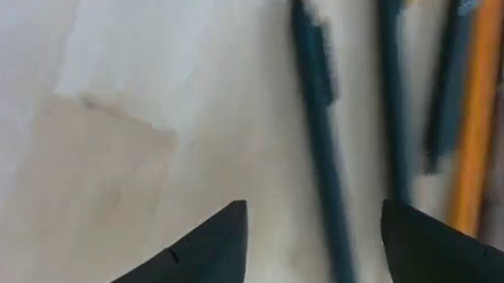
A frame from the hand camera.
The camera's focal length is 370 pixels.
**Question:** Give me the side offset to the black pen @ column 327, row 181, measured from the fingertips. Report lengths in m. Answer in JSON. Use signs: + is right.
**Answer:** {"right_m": 0.003}

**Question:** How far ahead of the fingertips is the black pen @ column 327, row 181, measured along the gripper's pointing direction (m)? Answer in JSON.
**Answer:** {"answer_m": 0.025}

